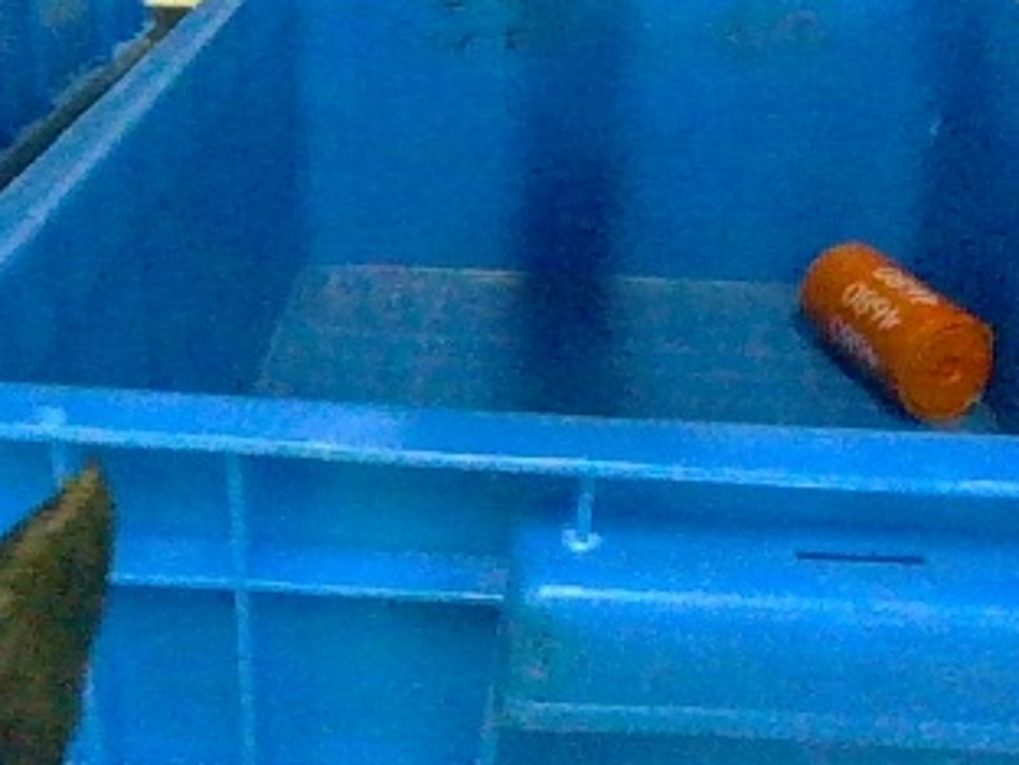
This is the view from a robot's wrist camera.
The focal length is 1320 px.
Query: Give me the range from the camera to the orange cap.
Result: 19.8 inches
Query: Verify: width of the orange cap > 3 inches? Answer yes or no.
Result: no
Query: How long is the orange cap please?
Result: 3.4 inches
